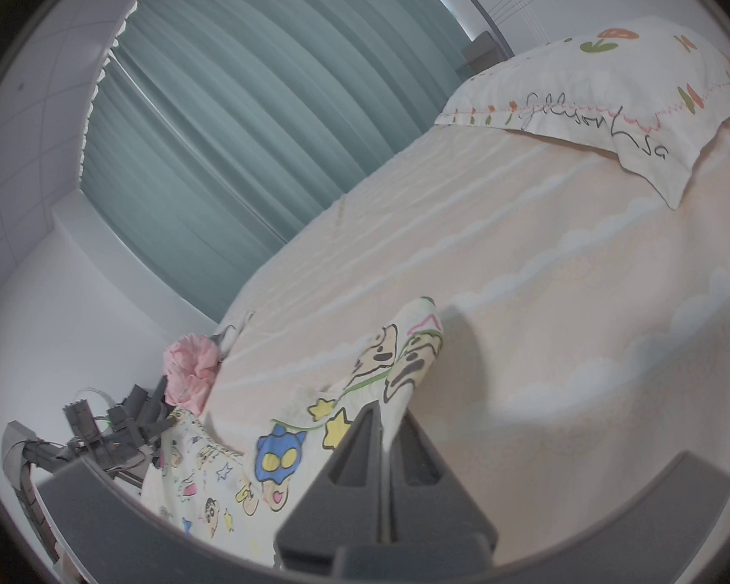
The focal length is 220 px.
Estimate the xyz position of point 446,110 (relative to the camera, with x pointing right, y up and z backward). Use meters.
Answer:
(0.235, 0.541, -0.498)

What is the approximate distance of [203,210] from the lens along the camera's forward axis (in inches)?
53.81

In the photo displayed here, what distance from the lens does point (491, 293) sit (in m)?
0.123

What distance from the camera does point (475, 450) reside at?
76 millimetres

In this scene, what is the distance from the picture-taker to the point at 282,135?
41.17 inches

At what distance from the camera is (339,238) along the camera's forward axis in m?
0.458

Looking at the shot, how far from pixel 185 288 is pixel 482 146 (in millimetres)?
2691

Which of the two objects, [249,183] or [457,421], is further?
[249,183]

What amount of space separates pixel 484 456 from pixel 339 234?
47.1 centimetres

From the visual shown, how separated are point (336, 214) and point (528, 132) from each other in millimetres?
592

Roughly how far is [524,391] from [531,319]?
3.9 centimetres

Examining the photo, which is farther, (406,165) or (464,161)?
(406,165)

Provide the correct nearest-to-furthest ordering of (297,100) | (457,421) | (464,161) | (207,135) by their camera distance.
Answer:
(457,421), (464,161), (297,100), (207,135)

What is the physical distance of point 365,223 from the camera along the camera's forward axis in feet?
1.316

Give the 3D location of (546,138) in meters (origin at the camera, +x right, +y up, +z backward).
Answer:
(0.211, 0.183, -0.170)

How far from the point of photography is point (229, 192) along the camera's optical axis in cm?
128.3

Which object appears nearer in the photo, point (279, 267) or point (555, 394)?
point (555, 394)

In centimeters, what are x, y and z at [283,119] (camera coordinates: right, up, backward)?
(-47.5, 96.6, -98.4)

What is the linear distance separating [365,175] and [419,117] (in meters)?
0.454

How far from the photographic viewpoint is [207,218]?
4.631ft

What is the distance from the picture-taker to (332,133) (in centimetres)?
103.8

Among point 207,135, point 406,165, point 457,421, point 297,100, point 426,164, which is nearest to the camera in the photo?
point 457,421

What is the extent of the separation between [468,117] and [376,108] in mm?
808
